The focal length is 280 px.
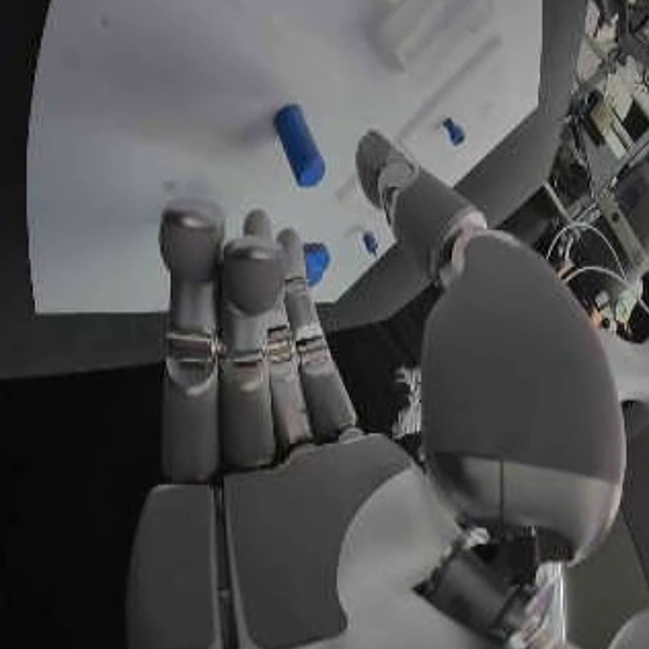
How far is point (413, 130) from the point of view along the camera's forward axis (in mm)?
194

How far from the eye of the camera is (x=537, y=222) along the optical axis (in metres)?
1.084

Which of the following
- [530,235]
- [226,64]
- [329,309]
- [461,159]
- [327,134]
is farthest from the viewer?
[530,235]

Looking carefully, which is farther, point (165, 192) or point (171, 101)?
point (165, 192)

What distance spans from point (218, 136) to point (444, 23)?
15.1 cm

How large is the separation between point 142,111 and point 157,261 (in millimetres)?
109

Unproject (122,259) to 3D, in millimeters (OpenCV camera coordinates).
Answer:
(-150, -32, 173)

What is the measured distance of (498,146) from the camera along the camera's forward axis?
0.283m

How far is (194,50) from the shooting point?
0.093 m

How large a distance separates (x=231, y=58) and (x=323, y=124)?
0.245ft

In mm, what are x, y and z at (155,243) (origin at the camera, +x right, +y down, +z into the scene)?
(-127, -44, 181)

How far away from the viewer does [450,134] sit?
0.192m

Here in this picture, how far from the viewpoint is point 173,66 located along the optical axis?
9.5cm

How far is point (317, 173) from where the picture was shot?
0.125 metres

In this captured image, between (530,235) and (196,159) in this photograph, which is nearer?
(196,159)

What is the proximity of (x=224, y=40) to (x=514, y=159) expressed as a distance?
43.4 cm

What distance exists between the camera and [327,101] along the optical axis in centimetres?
14.7

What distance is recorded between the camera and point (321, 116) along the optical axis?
155 mm

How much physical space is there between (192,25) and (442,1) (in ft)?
0.455

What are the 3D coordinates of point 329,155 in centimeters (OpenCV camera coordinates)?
(0.2, -9.9, 18.7)

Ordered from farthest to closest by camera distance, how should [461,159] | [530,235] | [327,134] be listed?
[530,235], [461,159], [327,134]

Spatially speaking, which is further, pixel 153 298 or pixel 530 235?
pixel 530 235

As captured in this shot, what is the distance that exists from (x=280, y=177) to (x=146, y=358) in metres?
0.263
